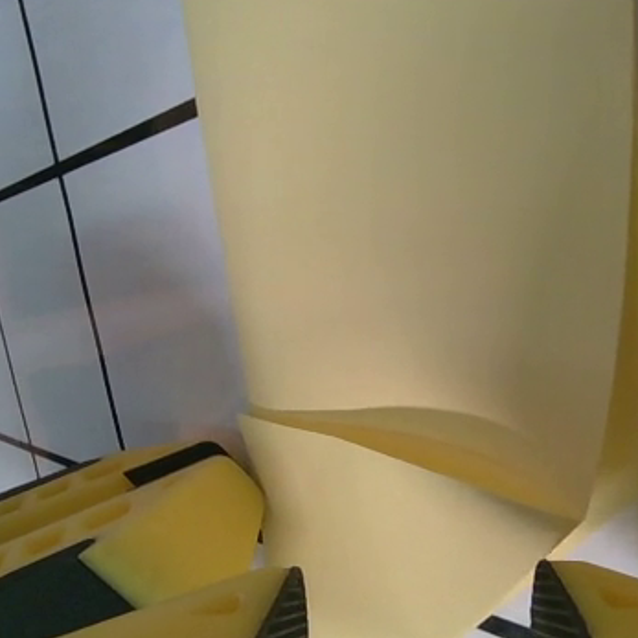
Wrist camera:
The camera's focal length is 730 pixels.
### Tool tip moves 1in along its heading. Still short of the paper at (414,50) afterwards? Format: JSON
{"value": true}

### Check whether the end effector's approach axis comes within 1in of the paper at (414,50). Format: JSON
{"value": false}

